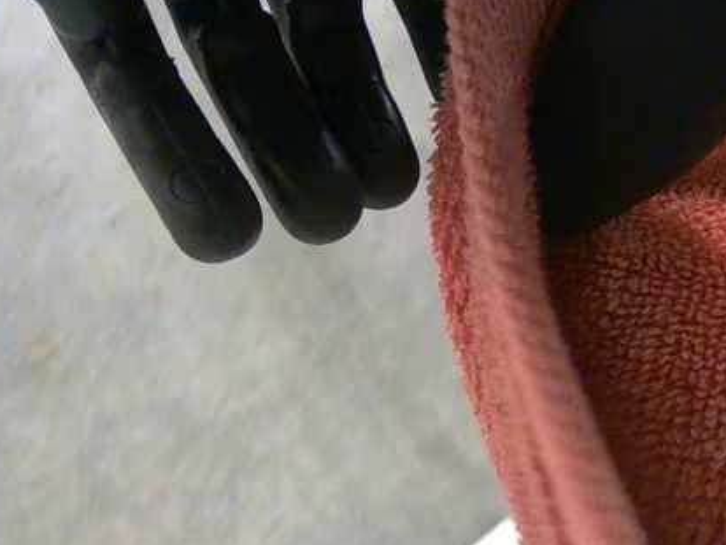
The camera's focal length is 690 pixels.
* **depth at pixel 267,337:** 28.7 inches
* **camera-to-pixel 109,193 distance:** 28.0 inches
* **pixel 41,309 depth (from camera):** 26.7 inches
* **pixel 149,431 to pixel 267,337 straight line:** 5.7 inches
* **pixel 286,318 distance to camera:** 29.0 inches
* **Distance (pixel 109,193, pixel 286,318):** 8.7 inches
